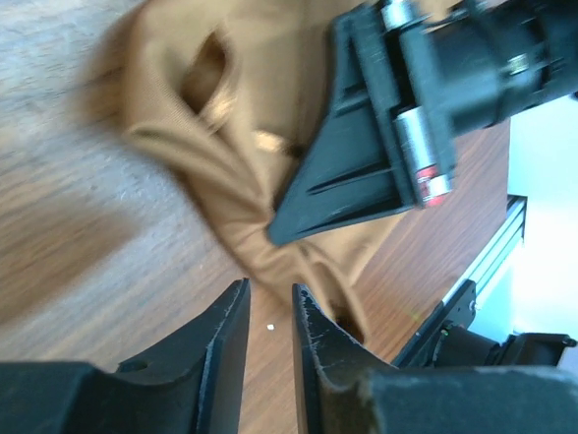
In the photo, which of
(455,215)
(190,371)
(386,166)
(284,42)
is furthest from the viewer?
(455,215)

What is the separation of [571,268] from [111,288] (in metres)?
0.683

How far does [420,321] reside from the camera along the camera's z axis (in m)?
0.433

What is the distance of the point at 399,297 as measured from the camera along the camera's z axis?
38.6 centimetres

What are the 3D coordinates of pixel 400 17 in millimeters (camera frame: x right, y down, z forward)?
(47, -84, 162)

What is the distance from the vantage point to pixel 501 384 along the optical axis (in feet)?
0.106

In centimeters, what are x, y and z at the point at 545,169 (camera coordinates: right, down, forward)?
(38.1, -7.0, 56.3)

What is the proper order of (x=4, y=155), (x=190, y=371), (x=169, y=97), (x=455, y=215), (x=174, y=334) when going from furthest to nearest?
(x=455, y=215) > (x=169, y=97) > (x=4, y=155) > (x=174, y=334) > (x=190, y=371)

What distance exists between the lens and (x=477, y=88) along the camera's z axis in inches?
7.23

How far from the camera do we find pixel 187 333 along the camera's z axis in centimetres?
9.2

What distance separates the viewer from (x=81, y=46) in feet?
0.507

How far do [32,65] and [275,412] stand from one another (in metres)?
0.263

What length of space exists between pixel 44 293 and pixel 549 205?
0.660 meters

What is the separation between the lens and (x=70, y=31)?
0.495ft

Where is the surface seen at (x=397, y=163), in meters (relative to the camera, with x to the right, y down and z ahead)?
(0.055, -0.027, 0.194)

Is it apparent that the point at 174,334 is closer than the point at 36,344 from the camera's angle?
Yes

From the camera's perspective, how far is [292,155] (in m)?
0.240

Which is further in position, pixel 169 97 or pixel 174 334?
pixel 169 97

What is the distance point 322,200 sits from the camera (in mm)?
215

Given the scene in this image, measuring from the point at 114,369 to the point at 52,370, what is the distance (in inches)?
6.82

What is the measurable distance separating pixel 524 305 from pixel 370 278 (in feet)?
1.691

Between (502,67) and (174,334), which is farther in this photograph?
(502,67)

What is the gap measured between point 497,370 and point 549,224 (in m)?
0.686
